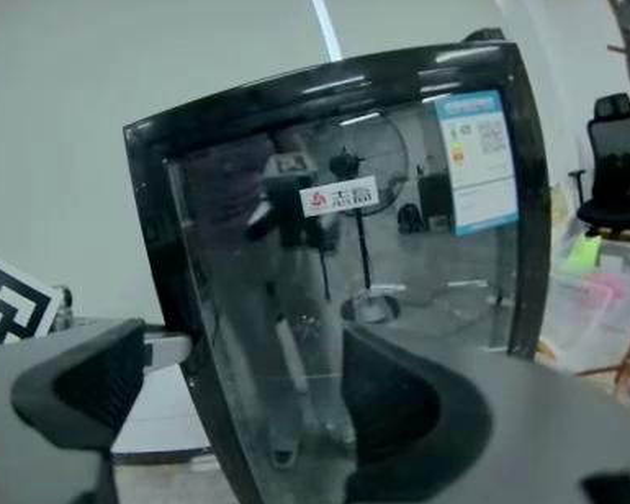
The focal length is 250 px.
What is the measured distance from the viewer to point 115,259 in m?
0.685

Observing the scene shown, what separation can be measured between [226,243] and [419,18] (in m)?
1.535

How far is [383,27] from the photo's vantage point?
0.882 meters

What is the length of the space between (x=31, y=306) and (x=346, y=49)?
119.2cm

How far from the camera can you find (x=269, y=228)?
7.77 inches

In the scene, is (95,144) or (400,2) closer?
(95,144)

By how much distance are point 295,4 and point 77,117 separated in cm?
98.6

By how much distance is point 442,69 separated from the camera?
16.0 cm

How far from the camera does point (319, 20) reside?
30.20 inches

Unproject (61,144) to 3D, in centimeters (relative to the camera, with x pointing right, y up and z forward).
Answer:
(-85.8, 33.8, 50.3)

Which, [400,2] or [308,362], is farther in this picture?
[400,2]

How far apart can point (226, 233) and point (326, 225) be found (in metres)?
0.083

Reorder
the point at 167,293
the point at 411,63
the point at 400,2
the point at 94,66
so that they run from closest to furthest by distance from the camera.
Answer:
1. the point at 411,63
2. the point at 167,293
3. the point at 94,66
4. the point at 400,2

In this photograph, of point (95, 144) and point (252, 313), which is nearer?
point (252, 313)

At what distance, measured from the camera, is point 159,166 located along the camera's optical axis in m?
0.177

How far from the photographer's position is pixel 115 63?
50.8 cm

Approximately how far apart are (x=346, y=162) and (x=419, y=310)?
0.119 m

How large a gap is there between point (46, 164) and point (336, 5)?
1366 millimetres

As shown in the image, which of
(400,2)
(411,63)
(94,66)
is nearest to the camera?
(411,63)

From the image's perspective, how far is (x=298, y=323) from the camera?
17.6cm

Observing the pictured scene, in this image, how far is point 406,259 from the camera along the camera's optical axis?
20.5cm

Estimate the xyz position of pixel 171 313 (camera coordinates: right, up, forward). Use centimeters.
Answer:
(-13.4, -6.5, 21.4)

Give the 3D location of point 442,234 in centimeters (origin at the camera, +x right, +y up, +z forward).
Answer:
(10.4, 1.1, 20.2)
